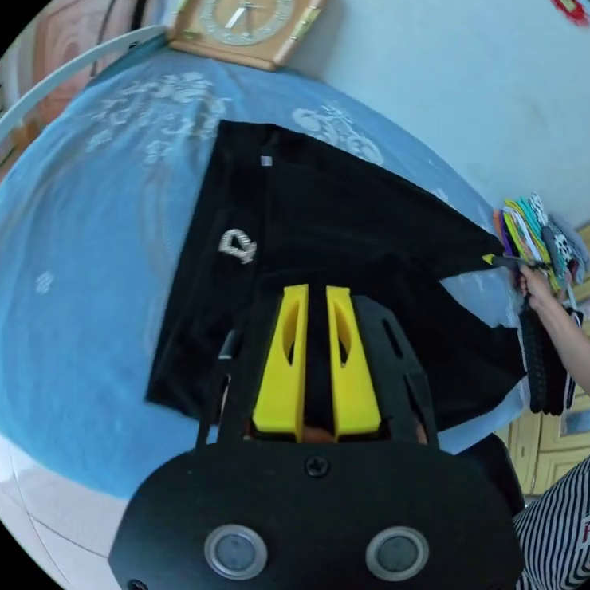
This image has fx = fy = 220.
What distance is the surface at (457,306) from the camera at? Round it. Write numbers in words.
Forty-six centimetres
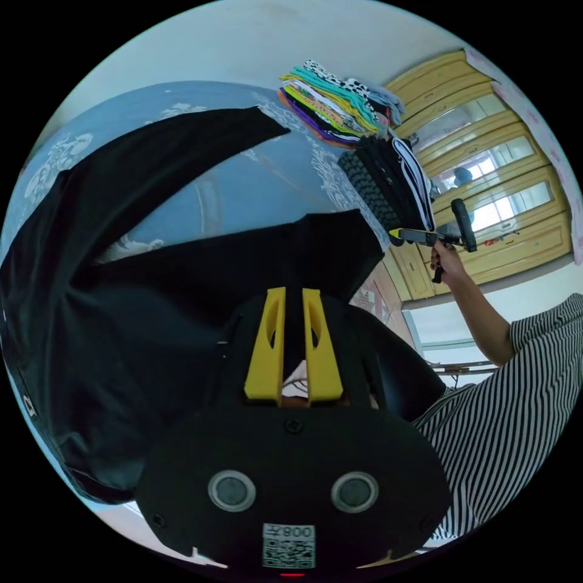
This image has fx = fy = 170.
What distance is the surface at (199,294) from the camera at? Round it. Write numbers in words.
Twenty-three centimetres
